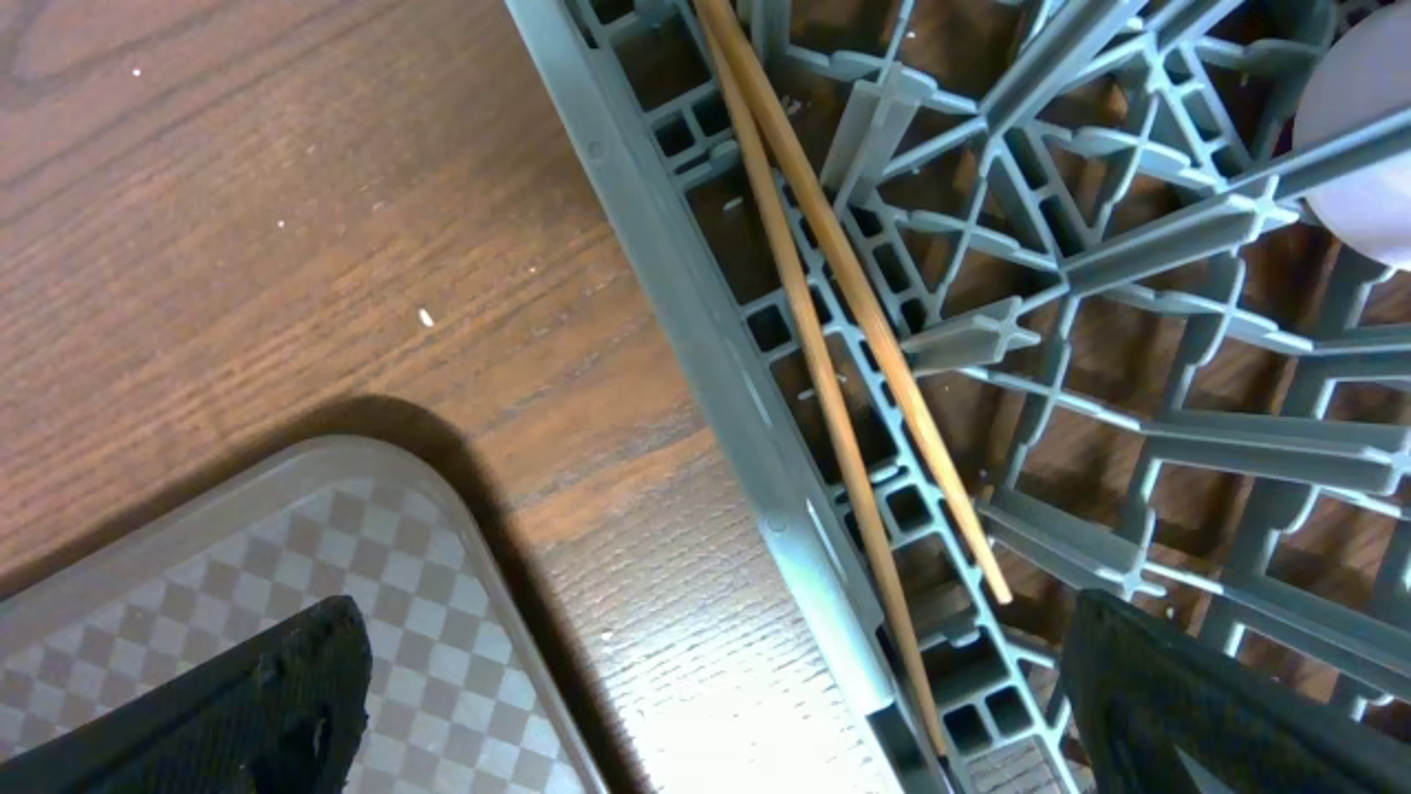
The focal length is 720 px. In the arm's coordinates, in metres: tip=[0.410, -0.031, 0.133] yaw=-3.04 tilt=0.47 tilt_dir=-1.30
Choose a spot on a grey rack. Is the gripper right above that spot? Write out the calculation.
Grey rack: pixel (1207, 168)
Spot straight below the gripper: (739, 515)
Gap right in the image ≈ 0.135 m
Gap up in the image ≈ 0.104 m
Image right, in the arm's axes = (cos(yaw), sin(yaw)) = (cos(-3.04), sin(-3.04)) = (-0.995, -0.101)
Image up, in the arm's axes = (-sin(yaw), cos(yaw)) = (0.101, -0.995)
Move = gap right × image right + gap up × image up = 0.135 × (-0.995, -0.101) + 0.104 × (0.101, -0.995) = (-0.124, -0.117) m
New position = tip + move = (0.410, -0.031) + (-0.124, -0.117) = (0.286, -0.148) m
Length of the move = √((-0.124)² + (-0.117)²) = 0.170 m
Lined up (within 0.02 m)? 0.170 ≥ 0.02, so no
